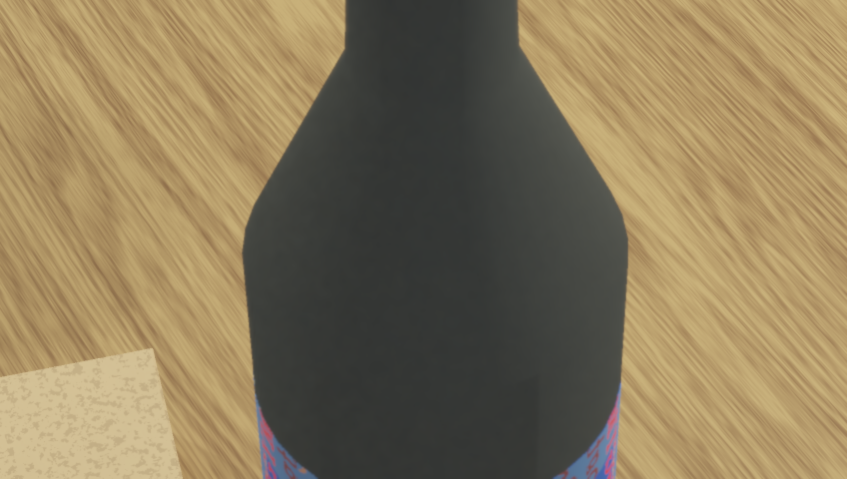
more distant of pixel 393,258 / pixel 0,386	pixel 0,386
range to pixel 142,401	70.2 cm
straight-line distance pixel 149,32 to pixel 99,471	20.2 cm
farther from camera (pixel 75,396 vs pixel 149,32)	pixel 149,32
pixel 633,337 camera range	75.9 cm
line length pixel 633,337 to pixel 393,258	27.2 cm
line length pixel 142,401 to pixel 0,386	3.8 cm
